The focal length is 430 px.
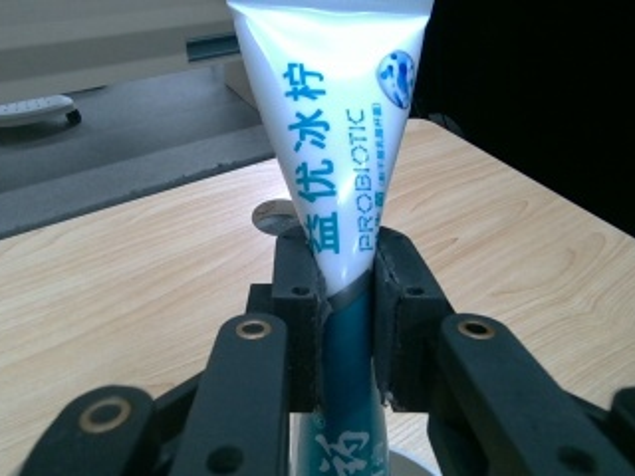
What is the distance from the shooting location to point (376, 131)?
79 millimetres

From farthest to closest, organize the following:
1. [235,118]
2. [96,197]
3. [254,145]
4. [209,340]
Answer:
[235,118], [254,145], [96,197], [209,340]

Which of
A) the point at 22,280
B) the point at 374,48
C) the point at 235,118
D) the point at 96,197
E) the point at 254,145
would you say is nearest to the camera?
the point at 374,48

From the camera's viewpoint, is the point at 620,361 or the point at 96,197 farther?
the point at 96,197

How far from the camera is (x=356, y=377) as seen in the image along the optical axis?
0.278 ft

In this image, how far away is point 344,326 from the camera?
8.6 cm

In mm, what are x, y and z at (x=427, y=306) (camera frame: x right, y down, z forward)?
(19, 12, 75)

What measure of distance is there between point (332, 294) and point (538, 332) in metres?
0.26

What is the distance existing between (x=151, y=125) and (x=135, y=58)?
0.53 metres

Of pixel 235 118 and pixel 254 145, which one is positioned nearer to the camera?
pixel 254 145

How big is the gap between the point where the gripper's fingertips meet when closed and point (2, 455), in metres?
0.22

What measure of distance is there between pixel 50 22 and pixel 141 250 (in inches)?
42.07

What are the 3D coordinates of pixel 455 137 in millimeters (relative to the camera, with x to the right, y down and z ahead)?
(155, -113, 495)

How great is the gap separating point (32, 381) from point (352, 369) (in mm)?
244

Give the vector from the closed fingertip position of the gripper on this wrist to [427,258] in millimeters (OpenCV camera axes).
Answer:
(82, 9, 229)

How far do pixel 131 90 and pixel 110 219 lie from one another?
74.23 inches

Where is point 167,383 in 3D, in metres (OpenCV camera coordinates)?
(-0.089, 0.086, 0.250)

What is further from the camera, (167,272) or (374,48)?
(167,272)

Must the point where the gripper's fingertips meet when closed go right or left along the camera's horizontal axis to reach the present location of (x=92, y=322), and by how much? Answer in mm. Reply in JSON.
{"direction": "left", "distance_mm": 154}

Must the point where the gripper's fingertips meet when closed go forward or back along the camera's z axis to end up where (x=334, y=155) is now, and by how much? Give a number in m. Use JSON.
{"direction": "back", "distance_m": 0.035}

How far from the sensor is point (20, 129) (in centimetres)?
165.7

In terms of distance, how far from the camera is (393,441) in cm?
23.5

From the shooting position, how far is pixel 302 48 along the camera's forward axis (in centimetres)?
7.6

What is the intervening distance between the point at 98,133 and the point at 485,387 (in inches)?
74.40

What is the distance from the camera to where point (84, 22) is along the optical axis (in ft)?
3.61

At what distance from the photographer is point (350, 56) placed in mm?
76

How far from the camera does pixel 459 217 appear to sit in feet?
1.27
